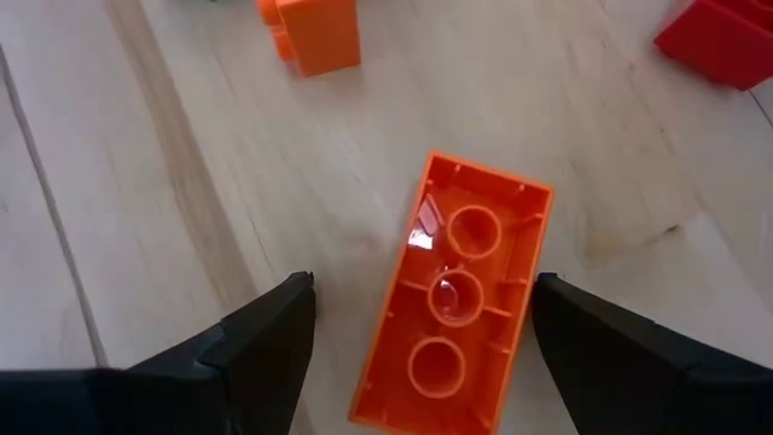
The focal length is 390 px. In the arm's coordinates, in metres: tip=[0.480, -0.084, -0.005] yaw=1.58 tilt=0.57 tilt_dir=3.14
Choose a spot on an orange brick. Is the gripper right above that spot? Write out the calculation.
Orange brick: pixel (453, 296)
Spot straight below the gripper: (425, 289)
Offset right in the picture ≈ 0.004 m
Offset up in the picture ≈ -0.002 m
Picture right, in the arm's axes = (cos(yaw), sin(yaw)) = (cos(1.58), sin(1.58)) = (-0.009, 1.000)
Picture up, in the arm's axes = (-sin(yaw), cos(yaw)) = (-1.000, -0.009)
Move = offset right × picture right + offset up × picture up = 0.004 × (-0.009, 1.000) + (-0.002) × (-1.000, -0.009) = (0.002, 0.004) m
New position = tip + move = (0.480, -0.084) + (0.002, 0.004) = (0.482, -0.080) m
Distance to move = √(0.002² + 0.004²) = 0.004 m
Lined up (within 0.02 m)? 0.004 < 0.02, so yes
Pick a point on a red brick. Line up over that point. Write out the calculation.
Red brick: pixel (721, 39)
Spot straight below the gripper: (425, 289)
Offset right in the picture ≈ 0.083 m
Offset up in the picture ≈ 0.068 m
Picture right, in the arm's axes = (cos(yaw), sin(yaw)) = (cos(1.58), sin(1.58)) = (-0.009, 1.000)
Picture up, in the arm's axes = (-sin(yaw), cos(yaw)) = (-1.000, -0.009)
Move = offset right × picture right + offset up × picture up = 0.083 × (-0.009, 1.000) + 0.068 × (-1.000, -0.009) = (-0.069, 0.082) m
New position = tip + move = (0.480, -0.084) + (-0.069, 0.082) = (0.411, -0.002) m
Distance to move = √((-0.069)² + 0.082²) = 0.107 m
Already lined up (within 0.02 m)? 0.107 ≥ 0.02, so no
